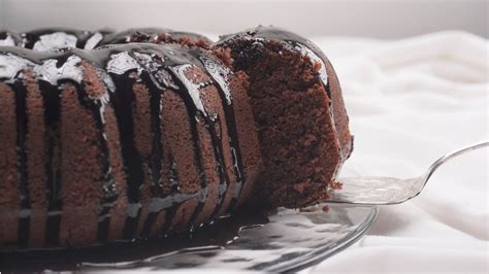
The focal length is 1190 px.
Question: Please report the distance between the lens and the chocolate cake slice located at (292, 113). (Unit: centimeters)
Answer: 56 centimeters

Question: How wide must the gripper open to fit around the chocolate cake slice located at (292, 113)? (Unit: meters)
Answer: 0.04 meters

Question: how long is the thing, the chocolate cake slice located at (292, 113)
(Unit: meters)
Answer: 0.09 meters

